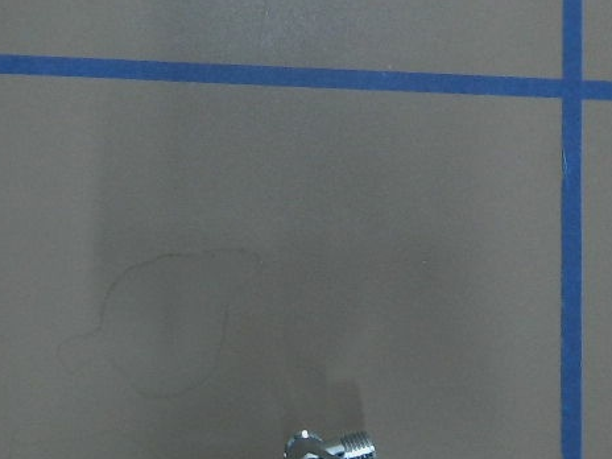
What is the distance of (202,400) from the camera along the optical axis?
28.9 cm

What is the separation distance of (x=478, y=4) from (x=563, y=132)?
3.09 inches

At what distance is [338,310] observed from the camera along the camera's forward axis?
29.9 cm

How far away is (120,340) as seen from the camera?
0.950ft

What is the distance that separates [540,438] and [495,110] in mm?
163

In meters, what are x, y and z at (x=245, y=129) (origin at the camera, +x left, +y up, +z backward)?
(0.030, 0.050, -0.307)

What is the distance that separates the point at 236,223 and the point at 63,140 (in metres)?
0.097

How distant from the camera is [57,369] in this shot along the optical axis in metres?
0.286

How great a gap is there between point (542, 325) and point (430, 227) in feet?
0.237

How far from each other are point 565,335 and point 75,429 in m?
0.242

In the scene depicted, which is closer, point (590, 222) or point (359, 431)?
point (359, 431)

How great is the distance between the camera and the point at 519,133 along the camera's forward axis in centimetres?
31.6

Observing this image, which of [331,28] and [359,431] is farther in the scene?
[331,28]

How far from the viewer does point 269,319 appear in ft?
0.971

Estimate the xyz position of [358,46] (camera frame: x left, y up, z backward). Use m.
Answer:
(-0.026, 0.093, -0.316)

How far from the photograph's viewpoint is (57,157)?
11.74 inches

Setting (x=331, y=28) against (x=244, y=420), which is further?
(x=331, y=28)

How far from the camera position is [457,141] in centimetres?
31.3

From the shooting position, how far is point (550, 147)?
0.316 meters

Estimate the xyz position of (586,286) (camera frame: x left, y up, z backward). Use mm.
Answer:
(-138, -28, -309)

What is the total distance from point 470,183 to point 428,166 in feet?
0.074
